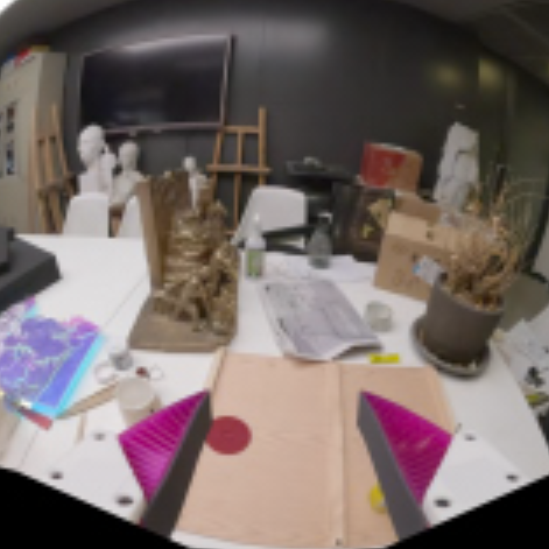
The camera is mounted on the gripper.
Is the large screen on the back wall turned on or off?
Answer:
The screen looks dark and turned off.
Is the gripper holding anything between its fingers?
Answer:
No, the gripper is open and holding nothing.
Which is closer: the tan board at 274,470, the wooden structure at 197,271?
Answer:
The tan board.
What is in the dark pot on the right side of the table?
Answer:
A dry, brownish plant
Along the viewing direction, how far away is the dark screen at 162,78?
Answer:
2078 millimetres.
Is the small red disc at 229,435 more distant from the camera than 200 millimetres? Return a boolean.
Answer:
True
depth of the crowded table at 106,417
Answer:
520 millimetres.
